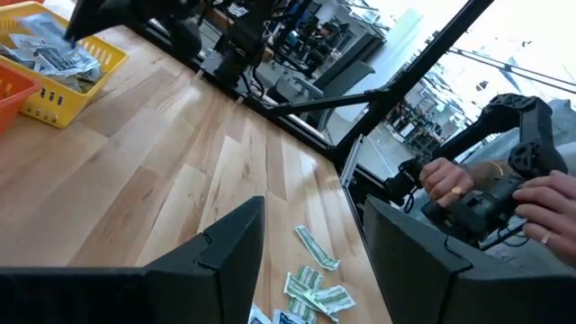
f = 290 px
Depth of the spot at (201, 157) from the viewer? 17.2 inches.
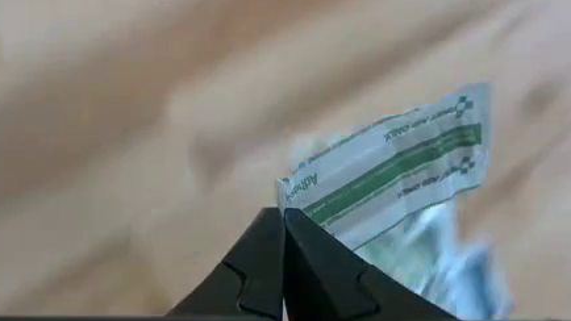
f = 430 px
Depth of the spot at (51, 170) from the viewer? 6.5 inches.
